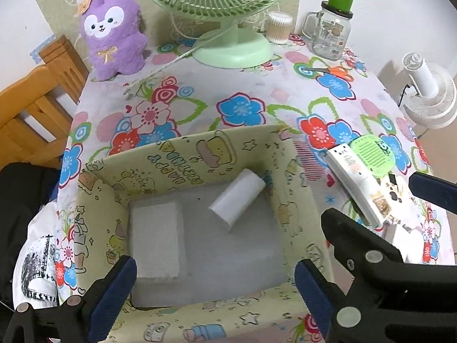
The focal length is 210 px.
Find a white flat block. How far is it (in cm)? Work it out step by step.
Location: (157, 238)
Edges: (154, 203), (160, 280)
Size in the image = √((160 - 154)² + (280 - 203)²) = 77 px
Real size ≈ 7.9 cm
Depth = focal length × real size / size in the image = 210 × 7.9 / 77 = 21.5 cm
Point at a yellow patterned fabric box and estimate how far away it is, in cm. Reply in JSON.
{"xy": [202, 154], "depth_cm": 18.3}
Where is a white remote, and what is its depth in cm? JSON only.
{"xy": [356, 181], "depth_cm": 21.7}
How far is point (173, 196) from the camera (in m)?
0.24
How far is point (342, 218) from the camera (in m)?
0.09
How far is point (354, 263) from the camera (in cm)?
6.4
